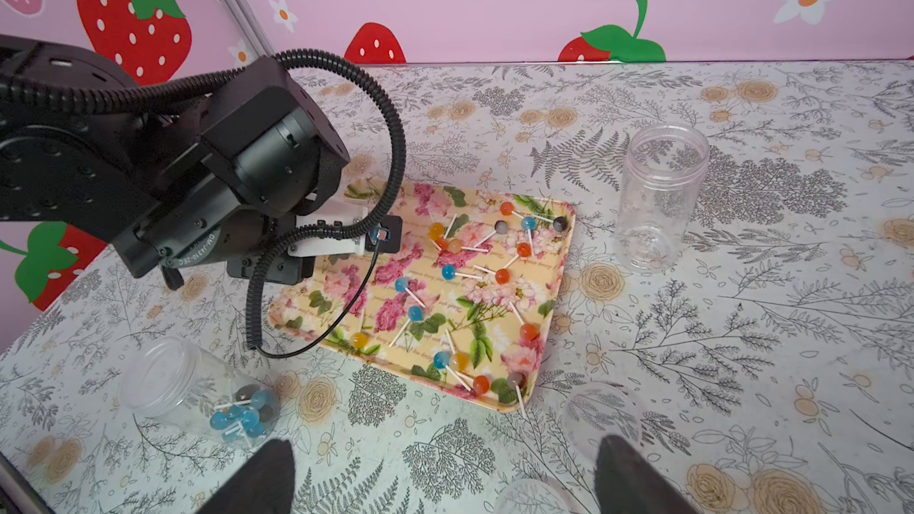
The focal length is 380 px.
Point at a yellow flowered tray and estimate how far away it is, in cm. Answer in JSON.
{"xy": [468, 312], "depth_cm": 37.2}
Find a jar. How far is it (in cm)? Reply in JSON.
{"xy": [665, 168], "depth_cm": 29.2}
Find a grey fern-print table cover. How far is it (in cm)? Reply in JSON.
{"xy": [801, 357], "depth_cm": 28.3}
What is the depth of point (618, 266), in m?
0.364
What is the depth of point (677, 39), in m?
0.517
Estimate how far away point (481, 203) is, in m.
0.446
